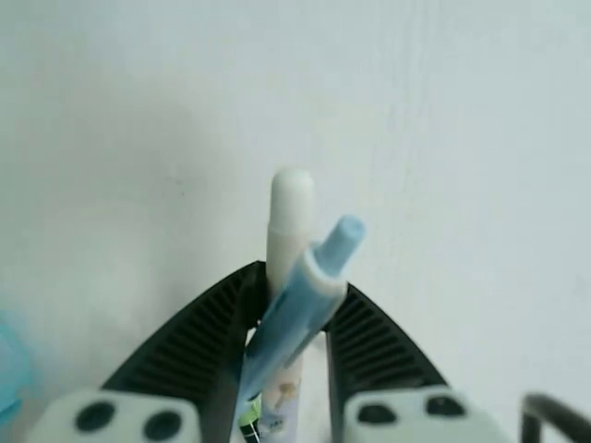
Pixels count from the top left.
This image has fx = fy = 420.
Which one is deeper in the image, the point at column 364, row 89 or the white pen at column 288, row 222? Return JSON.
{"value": "point at column 364, row 89"}
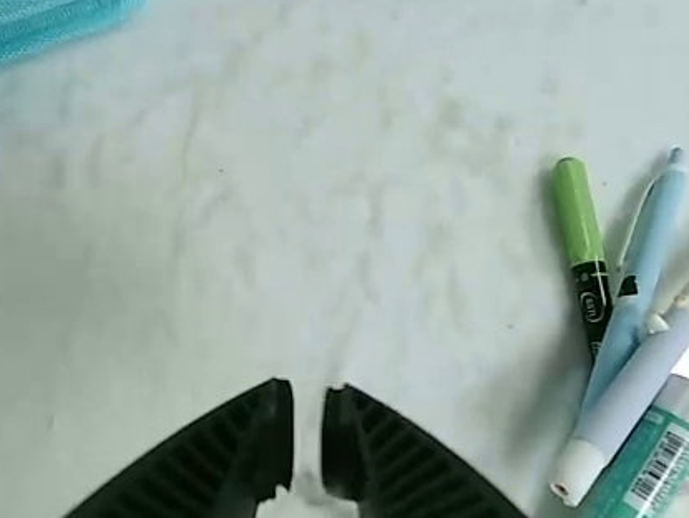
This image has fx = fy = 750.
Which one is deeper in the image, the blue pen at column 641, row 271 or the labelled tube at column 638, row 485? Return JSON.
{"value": "blue pen"}
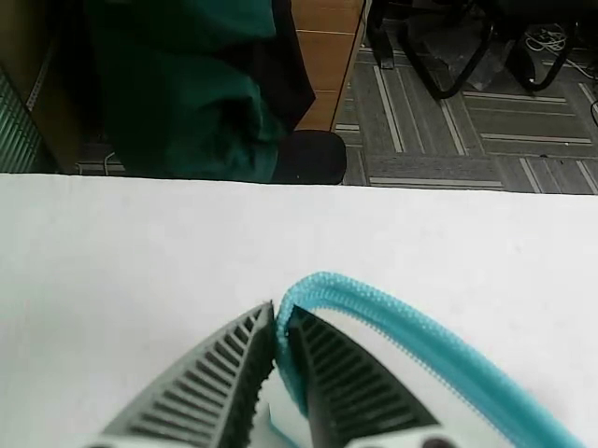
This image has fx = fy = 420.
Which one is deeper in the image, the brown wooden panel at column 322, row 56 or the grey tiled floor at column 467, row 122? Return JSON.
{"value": "grey tiled floor"}
